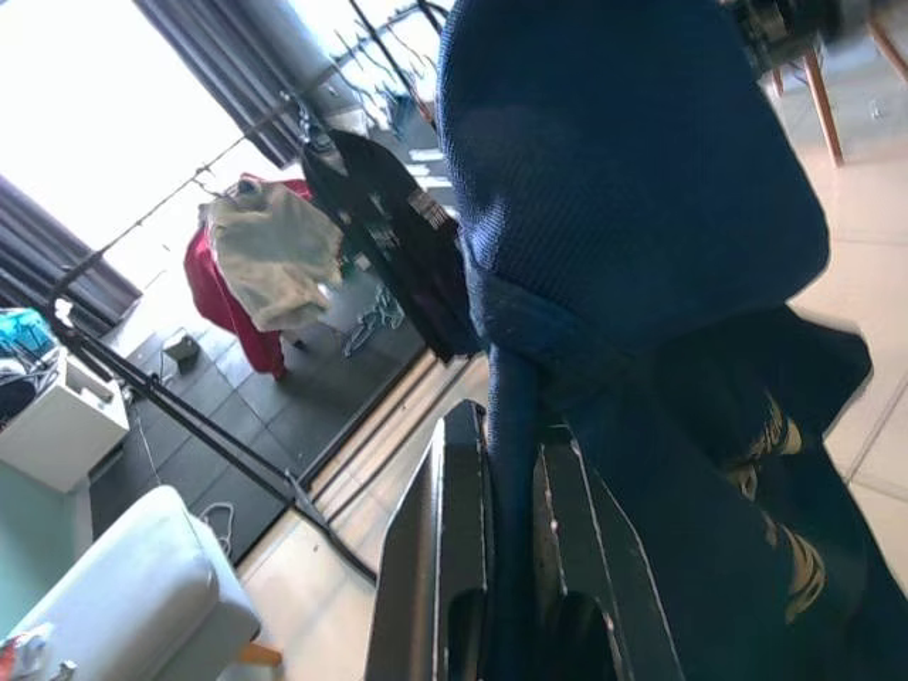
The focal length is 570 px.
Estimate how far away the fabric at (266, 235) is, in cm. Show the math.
Actual size ≈ 28.3 cm
Edges: (235, 191), (321, 312)
Size in pixels = √((321 − 235)² + (312 − 191)²) = 148 px
Depth = focal length × actual size / size in pixels = 570 × 28.3 / 148 = 109.0 cm
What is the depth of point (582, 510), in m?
0.072
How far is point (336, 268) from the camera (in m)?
1.203
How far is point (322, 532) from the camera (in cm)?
118.0
